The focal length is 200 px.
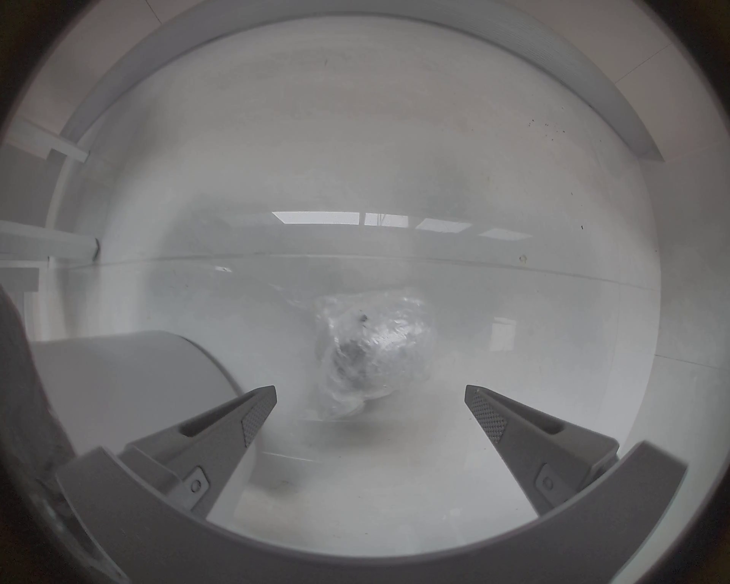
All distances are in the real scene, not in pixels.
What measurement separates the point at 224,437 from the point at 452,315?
6.32 inches

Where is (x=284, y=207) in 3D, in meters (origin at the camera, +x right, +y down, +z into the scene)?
(-0.064, -0.068, 0.143)

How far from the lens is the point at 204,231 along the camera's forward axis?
0.139m

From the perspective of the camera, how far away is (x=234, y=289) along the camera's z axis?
0.141 m

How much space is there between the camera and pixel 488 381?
6.06 inches

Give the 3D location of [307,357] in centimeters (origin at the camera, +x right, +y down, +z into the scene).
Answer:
(-4.4, 4.9, 14.4)

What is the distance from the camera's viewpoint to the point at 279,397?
14.3 centimetres

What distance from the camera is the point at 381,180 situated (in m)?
0.147

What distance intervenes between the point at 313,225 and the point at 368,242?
0.147 ft

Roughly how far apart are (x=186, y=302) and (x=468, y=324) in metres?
0.247

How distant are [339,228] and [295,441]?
0.187 metres

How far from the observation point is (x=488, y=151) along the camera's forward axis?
153mm

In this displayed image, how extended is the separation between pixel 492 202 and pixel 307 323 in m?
0.194

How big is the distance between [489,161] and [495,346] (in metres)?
0.180

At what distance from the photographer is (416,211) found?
149 mm

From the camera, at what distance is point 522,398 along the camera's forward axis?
0.517 feet

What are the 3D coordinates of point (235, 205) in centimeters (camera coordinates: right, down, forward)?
(-11.1, -7.5, 14.1)

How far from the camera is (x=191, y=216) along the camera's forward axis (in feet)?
0.452
